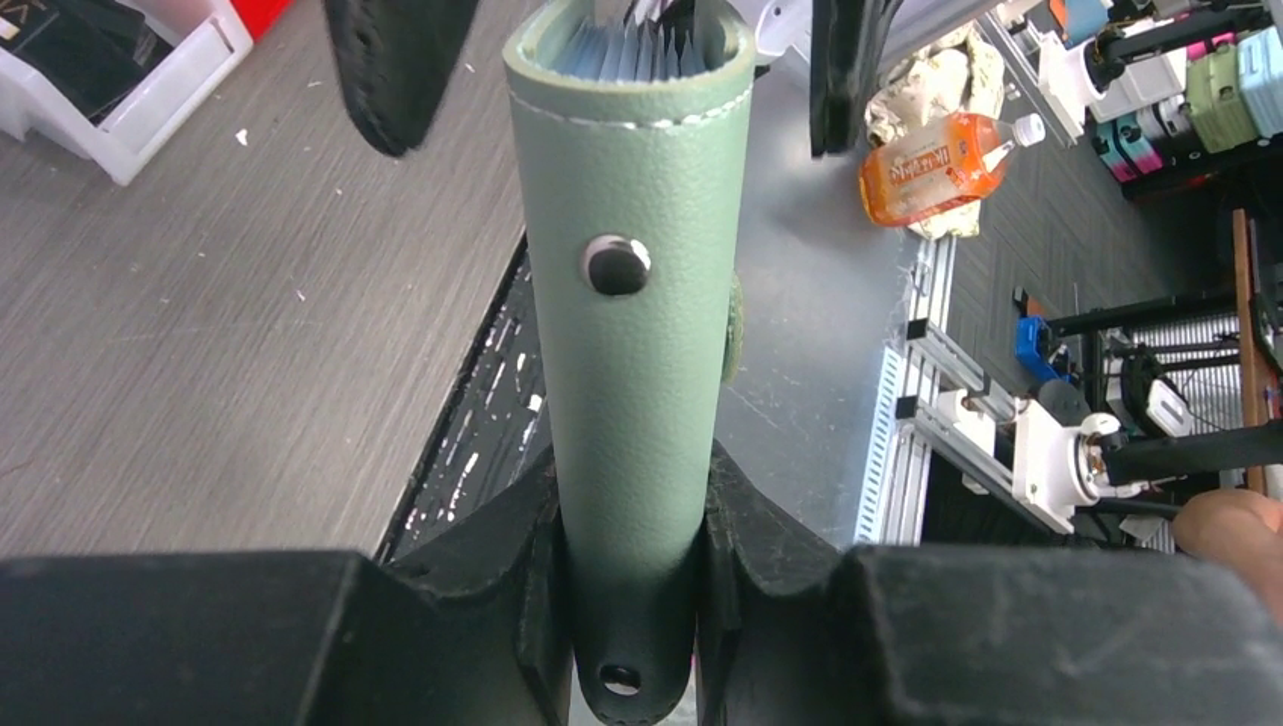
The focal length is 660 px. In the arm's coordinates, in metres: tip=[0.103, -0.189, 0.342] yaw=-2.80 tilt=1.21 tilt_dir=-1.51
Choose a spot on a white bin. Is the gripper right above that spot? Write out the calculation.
White bin: at (46, 114)
Spot straight below the gripper: (328, 498)
Gap right in the image ≈ -0.156 m
Gap up in the image ≈ 0.175 m
Image right, in the arm's axes = (cos(yaw), sin(yaw)) = (cos(-2.80), sin(-2.80)) = (-0.942, -0.335)
Image up, in the arm's axes = (-sin(yaw), cos(yaw)) = (0.335, -0.942)
Move = gap right · image right + gap up · image up = -0.156 · (-0.942, -0.335) + 0.175 · (0.335, -0.942) = (0.206, -0.113) m
Target = tip + move = (0.103, -0.189) + (0.206, -0.113) = (0.309, -0.302) m
Distance to move = √(0.206² + (-0.113)²) = 0.235 m
Lined up (within 0.02 m)? 0.235 ≥ 0.02, so no
